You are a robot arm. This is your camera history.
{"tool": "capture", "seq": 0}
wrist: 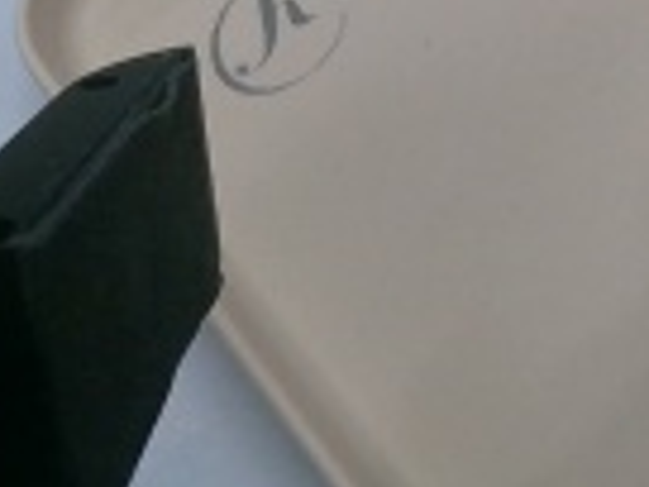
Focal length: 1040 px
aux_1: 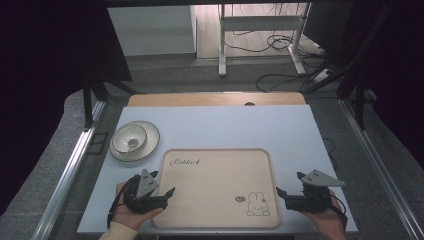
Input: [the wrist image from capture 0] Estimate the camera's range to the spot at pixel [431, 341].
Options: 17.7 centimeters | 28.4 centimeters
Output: 17.7 centimeters
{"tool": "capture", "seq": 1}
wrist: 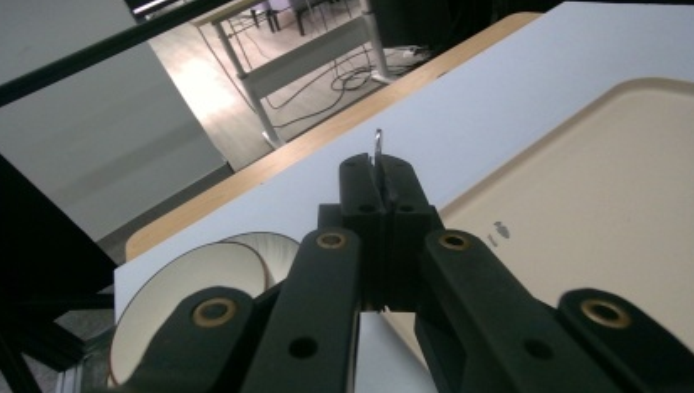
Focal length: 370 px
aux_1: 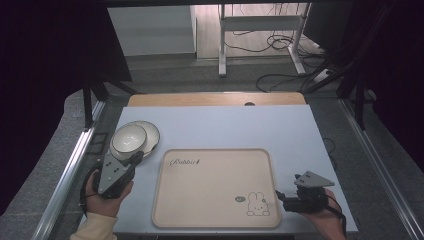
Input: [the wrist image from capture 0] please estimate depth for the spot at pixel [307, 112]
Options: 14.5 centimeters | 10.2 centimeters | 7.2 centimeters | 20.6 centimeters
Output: 20.6 centimeters
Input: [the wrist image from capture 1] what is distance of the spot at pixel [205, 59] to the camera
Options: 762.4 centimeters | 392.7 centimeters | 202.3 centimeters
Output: 392.7 centimeters
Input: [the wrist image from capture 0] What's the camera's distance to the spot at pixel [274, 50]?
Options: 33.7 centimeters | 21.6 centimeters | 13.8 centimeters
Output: 21.6 centimeters
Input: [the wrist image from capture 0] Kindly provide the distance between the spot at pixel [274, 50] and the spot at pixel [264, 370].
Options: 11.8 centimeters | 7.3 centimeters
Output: 7.3 centimeters
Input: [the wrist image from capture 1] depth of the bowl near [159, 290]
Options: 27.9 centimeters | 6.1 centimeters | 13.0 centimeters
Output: 27.9 centimeters
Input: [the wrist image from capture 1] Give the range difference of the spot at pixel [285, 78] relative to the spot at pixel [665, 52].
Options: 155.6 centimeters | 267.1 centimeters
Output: 155.6 centimeters
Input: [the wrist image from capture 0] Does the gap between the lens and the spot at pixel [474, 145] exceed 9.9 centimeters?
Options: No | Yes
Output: Yes
